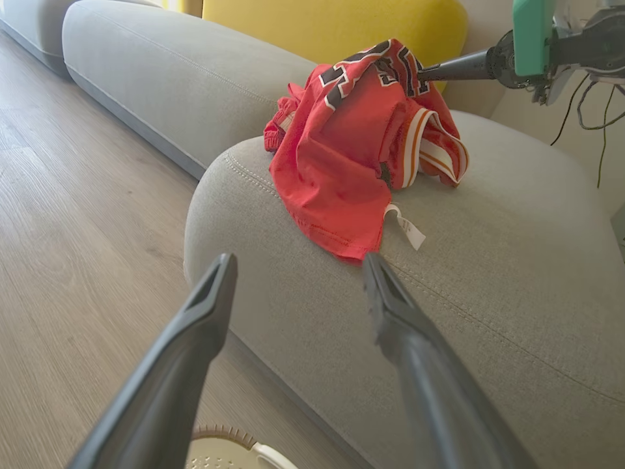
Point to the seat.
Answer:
(480, 273)

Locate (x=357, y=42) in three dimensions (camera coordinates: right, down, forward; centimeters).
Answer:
(15.1, -65.3, 105.1)

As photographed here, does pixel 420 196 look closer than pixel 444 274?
No

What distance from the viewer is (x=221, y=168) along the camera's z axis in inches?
16.50

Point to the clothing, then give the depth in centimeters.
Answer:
(344, 157), 33.4 centimeters

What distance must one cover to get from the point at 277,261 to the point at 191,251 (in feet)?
0.565

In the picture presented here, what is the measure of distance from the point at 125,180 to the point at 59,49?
874 millimetres

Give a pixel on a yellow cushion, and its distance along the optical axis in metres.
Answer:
[336, 19], 1.081 metres

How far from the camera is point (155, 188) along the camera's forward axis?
34.95 inches

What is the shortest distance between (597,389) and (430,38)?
103.5cm

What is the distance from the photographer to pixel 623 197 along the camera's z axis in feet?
3.880

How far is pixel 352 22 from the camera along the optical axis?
3.444 ft

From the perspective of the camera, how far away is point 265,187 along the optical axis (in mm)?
379

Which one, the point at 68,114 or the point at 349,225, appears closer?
the point at 349,225

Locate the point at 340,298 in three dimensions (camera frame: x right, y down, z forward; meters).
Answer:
(0.029, 0.067, 0.336)

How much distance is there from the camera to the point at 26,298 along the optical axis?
539 millimetres

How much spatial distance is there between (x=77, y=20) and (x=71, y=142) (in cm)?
49.8

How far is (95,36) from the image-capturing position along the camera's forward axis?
39.30 inches

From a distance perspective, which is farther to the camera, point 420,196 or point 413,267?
point 420,196

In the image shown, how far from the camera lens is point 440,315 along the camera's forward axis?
0.299m
